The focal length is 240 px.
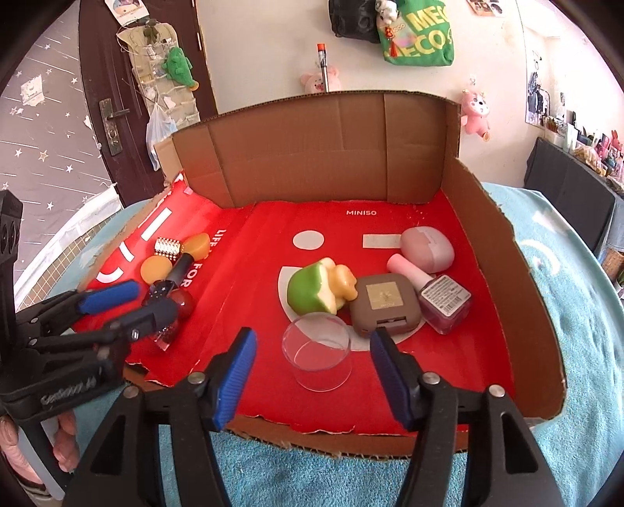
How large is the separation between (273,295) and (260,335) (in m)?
0.039

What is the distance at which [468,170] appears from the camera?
16.3 cm

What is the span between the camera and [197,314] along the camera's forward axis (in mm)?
188

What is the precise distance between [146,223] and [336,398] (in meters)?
0.282

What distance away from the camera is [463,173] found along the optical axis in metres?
0.174

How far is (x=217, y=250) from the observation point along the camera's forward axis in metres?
0.253

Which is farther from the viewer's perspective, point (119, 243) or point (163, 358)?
point (119, 243)

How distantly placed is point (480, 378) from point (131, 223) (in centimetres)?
35.5

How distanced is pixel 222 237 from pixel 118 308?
149mm

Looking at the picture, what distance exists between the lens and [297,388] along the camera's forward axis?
0.138 meters

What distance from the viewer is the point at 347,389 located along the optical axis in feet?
0.439

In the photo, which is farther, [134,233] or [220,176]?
[220,176]

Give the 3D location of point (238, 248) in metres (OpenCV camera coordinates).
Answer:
(-0.079, -0.024, 0.245)

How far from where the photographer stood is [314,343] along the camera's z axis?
123mm

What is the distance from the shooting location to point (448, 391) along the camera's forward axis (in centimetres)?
6.2

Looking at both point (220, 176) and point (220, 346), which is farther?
point (220, 176)

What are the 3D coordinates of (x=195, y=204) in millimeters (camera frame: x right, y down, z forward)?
(-166, -93, 301)
